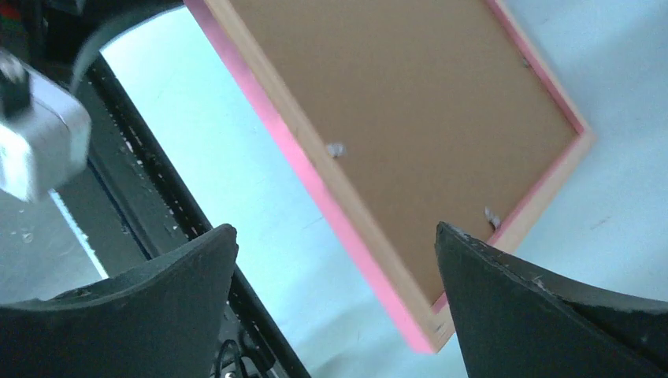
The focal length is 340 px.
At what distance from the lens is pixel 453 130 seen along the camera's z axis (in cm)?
27.6

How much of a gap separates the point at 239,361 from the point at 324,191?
342 millimetres

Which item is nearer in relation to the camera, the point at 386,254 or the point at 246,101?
the point at 386,254

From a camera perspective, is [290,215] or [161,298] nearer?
[161,298]

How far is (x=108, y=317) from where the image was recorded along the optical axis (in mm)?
65

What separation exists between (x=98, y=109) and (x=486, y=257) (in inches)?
19.92

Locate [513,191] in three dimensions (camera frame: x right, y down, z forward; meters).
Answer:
(0.153, 0.001, 0.292)

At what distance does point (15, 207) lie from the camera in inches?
17.66

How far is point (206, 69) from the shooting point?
425 millimetres

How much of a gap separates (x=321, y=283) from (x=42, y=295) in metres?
0.377

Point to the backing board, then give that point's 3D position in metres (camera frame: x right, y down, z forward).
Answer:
(410, 118), at (0.056, -0.054, 0.256)

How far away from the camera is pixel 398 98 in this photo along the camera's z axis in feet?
0.836

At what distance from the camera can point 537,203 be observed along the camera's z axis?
0.984 feet

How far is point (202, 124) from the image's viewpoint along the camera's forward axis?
0.427 metres

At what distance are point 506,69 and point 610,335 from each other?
35.2 centimetres

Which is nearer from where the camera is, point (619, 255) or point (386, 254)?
point (386, 254)

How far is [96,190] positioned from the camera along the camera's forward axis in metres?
0.437

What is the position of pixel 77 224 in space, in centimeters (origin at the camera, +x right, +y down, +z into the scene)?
(-34.1, 4.5, 44.1)
